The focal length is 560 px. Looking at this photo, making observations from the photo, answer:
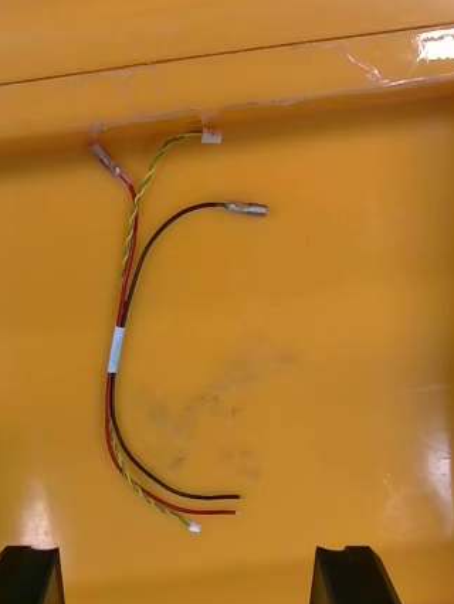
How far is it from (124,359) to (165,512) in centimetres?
8.7

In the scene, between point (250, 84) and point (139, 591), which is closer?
point (250, 84)

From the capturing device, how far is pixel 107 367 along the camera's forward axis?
262mm

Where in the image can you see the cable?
(117, 350)

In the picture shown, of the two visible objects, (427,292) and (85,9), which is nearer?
(85,9)

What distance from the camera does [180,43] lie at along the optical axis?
6.49 inches

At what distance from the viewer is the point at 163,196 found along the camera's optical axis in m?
0.24

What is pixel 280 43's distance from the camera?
0.17m

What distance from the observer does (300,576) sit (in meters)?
0.31

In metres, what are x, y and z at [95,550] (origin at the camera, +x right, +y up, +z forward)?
(-0.069, -0.131, 0.291)

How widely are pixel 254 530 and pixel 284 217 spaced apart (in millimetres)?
164

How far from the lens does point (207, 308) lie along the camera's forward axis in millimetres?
258

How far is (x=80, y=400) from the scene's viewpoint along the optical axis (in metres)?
0.27

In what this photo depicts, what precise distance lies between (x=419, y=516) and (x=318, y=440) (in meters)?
0.07

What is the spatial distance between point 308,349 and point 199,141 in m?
0.11

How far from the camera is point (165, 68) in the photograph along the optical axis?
0.17 meters

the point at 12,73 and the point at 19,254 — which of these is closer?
the point at 12,73

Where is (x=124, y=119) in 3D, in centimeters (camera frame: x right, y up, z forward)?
(-3.2, 5.6, 17.0)
